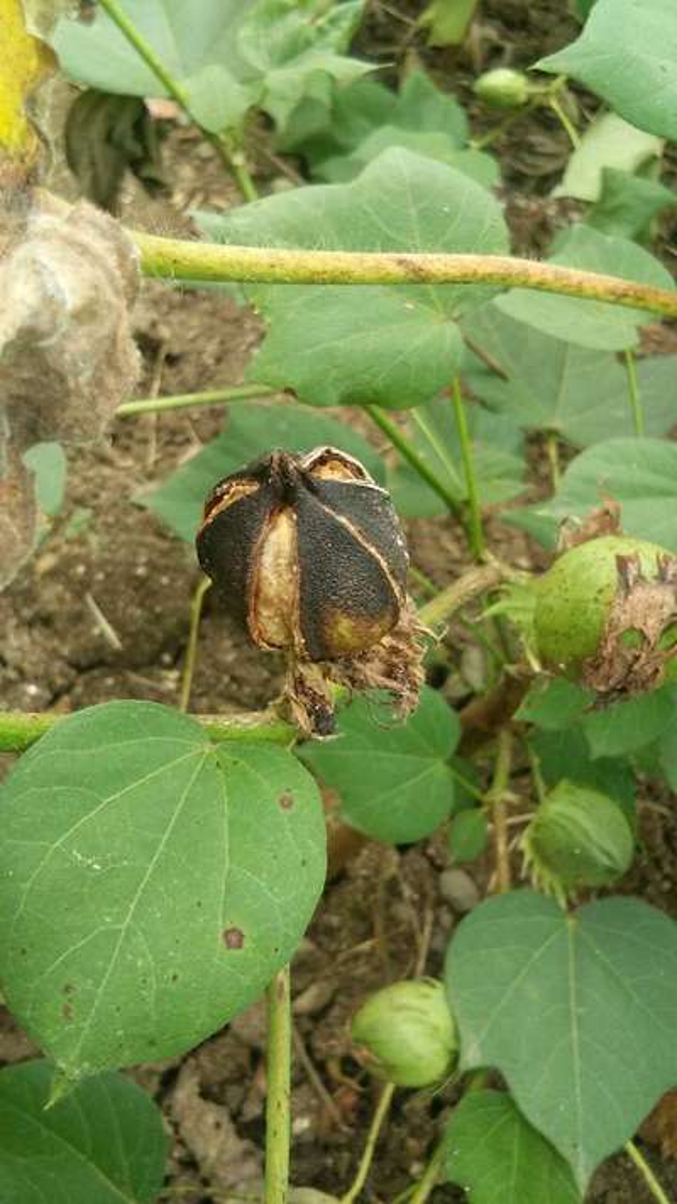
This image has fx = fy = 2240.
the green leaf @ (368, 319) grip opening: 6.2cm
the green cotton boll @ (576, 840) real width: 2.7cm
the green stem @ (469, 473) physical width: 0.3cm
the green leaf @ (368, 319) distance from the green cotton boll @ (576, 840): 13.4cm
